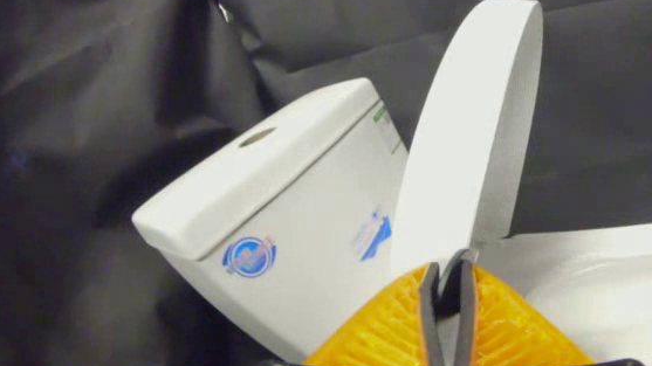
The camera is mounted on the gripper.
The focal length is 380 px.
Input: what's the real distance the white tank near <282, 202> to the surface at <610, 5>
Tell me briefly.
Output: It comes to 58.2cm.
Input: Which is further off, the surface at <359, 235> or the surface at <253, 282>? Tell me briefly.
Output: The surface at <359, 235> is further.
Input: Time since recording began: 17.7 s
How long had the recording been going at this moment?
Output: The recording had been going for 17.7 seconds.
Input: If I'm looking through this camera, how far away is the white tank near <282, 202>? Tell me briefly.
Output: Roughly 34.0cm.
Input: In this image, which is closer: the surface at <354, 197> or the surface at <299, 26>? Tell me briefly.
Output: The surface at <354, 197>, I think.
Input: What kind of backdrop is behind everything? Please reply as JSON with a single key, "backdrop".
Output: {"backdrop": "wrinkled black sheeting"}
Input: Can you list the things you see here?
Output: Toilet tank, raised toilet lid, stickers, orange gripper fingers, black sheeting
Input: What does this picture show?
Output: A robot gripper with orange fingers is in front of a white toilet with its lid raised, against black sheeting.
